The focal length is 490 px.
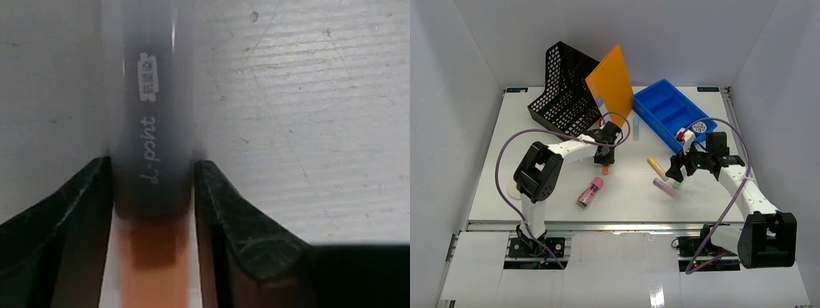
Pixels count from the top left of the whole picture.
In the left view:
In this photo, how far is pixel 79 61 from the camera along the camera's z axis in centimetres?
13.5

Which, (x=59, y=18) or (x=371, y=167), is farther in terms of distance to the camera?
(x=371, y=167)

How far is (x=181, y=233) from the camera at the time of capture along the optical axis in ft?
0.504

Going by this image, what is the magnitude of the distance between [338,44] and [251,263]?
0.288 feet

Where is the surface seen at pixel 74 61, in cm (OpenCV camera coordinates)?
(-3.7, -2.6, 13.4)

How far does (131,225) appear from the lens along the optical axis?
5.88 inches

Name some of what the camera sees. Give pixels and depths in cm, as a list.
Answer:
- orange highlighter (152, 210): 14.7 cm

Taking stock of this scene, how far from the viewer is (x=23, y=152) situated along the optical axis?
0.483ft

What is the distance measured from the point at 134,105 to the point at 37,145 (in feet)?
0.120

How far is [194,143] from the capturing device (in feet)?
0.495

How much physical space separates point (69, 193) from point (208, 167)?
0.041 metres

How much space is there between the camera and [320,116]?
150 mm

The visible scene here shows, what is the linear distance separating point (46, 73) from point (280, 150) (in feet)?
0.247

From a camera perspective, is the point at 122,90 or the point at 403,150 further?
the point at 403,150

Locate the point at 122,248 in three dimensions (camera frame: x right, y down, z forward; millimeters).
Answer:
(-27, 30, 156)

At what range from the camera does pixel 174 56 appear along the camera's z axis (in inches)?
5.04

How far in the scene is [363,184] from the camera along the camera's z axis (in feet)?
0.538
